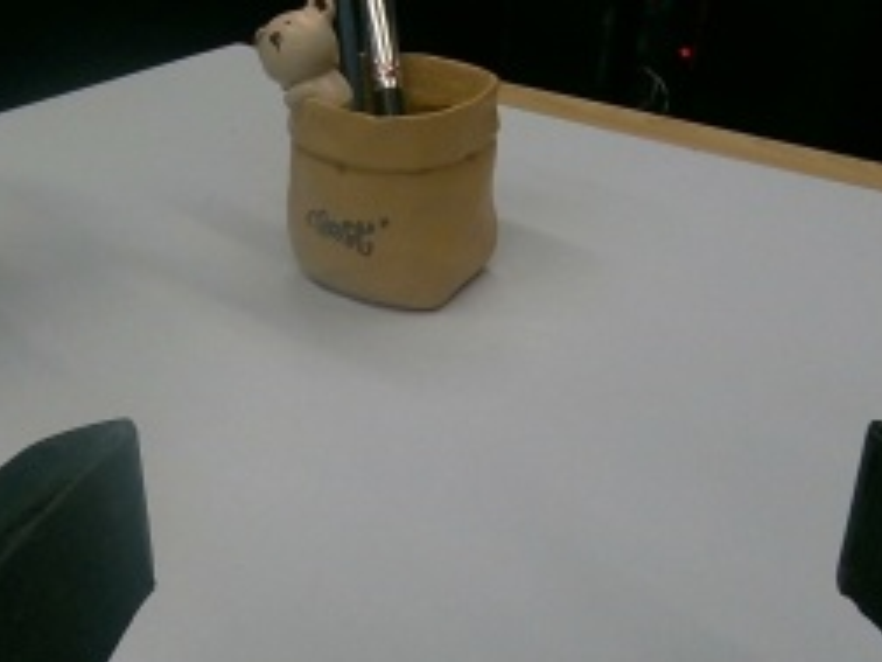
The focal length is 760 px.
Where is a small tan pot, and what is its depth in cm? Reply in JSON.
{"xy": [393, 225], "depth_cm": 27.5}
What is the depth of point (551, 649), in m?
0.183
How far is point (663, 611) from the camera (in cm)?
19.0
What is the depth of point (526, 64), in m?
1.521
